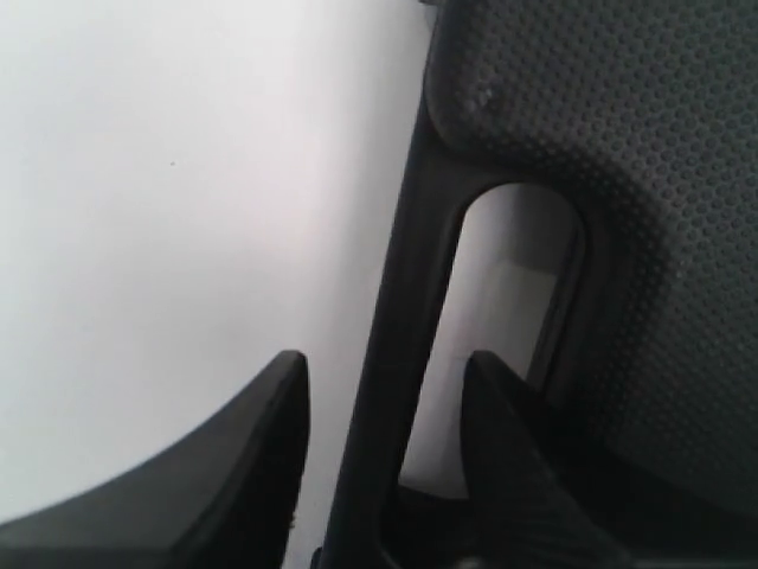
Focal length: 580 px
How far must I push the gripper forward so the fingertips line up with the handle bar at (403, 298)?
0.014 meters
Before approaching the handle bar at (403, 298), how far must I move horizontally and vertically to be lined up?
Right 0.004 meters / up 0.022 meters
